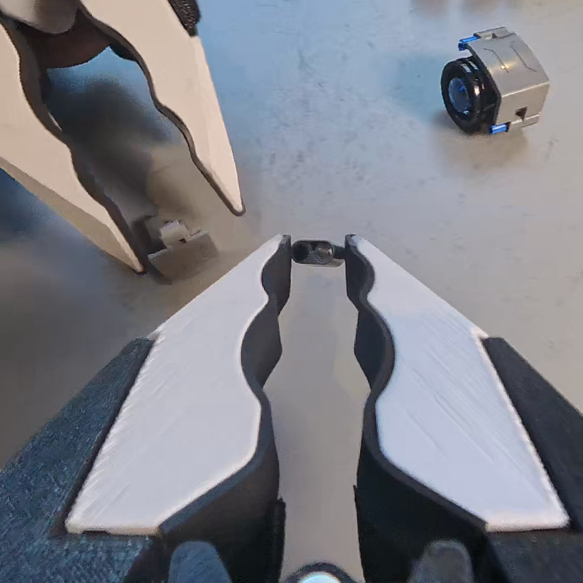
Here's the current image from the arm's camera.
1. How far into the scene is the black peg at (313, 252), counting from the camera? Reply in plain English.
The black peg at (313, 252) sits 15 cm from the camera.
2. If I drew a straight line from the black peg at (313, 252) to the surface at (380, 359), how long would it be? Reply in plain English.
A string stretched from the black peg at (313, 252) to the surface at (380, 359) would measure 5 cm.
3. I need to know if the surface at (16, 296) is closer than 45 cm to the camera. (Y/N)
Y
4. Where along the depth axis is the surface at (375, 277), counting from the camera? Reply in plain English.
The range from the camera to the surface at (375, 277) is 11 cm.
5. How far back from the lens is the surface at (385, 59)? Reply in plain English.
In this image, the depth of the surface at (385, 59) is roughly 26 cm.
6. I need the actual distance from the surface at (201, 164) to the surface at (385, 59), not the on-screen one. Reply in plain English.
The estimated distance from the surface at (385, 59) to the surface at (201, 164) is 14 cm.
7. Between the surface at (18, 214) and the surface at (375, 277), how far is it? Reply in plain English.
The estimated distance from the surface at (18, 214) to the surface at (375, 277) is 20 cm.
